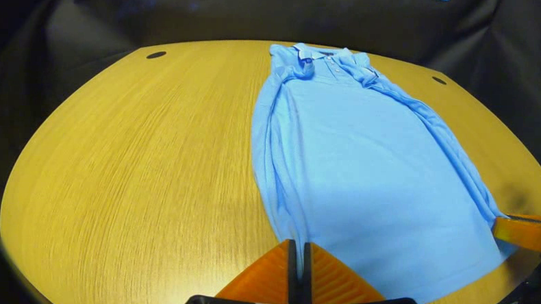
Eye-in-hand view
**Question:** Can you estimate how far the spot at (220,109) is from the spot at (448,261)? In cm, please. No need to be exact.
**Answer:** Roughly 31 cm.

**Question:** Estimate the camera's range to the spot at (448,261). In cm, please. No need to be exact.
**Answer:** Roughly 12 cm.

**Question:** If I'm looking through this camera, how far away is the spot at (449,252)? In cm, please. No need to be exact.
**Answer:** Roughly 12 cm.

**Question:** Is the spot at (481,90) or is the spot at (250,14) the farther one from the camera?
**Answer:** The spot at (481,90).

**Question:** Of the spot at (284,153) and the spot at (220,109), which is a longer way from the camera?
**Answer:** The spot at (220,109).

